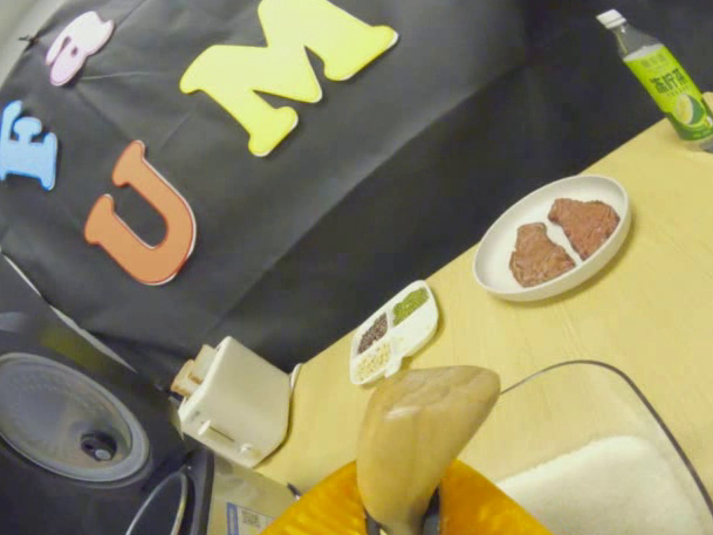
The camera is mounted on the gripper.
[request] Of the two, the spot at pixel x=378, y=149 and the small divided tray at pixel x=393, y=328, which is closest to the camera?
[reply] The small divided tray at pixel x=393, y=328.
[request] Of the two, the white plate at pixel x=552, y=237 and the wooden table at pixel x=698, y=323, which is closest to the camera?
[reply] The wooden table.
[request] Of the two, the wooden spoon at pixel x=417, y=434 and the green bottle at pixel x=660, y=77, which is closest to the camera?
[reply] The wooden spoon.
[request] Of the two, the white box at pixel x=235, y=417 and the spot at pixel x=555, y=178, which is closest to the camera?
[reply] The white box at pixel x=235, y=417.
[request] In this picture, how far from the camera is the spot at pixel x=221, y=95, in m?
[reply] 0.629 m.
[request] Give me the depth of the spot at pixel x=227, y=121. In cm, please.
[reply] 64.8 cm.
